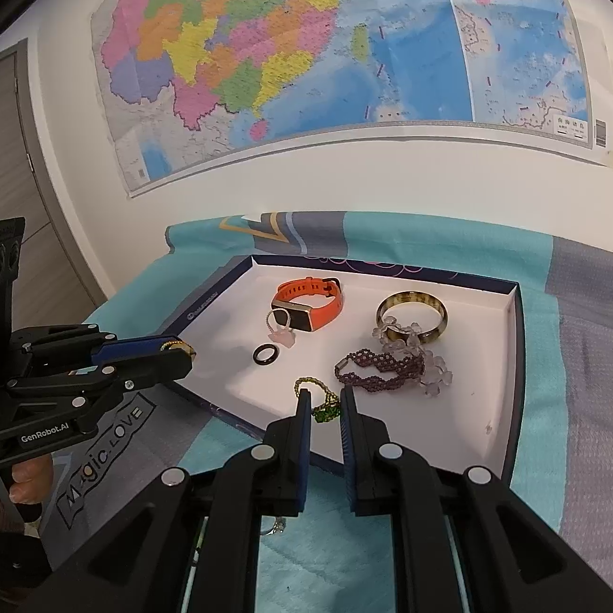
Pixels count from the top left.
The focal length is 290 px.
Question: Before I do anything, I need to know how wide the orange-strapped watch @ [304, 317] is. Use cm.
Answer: 6

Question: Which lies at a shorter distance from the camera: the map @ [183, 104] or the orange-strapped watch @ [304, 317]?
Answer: orange-strapped watch

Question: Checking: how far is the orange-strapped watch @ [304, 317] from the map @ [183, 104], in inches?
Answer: 17

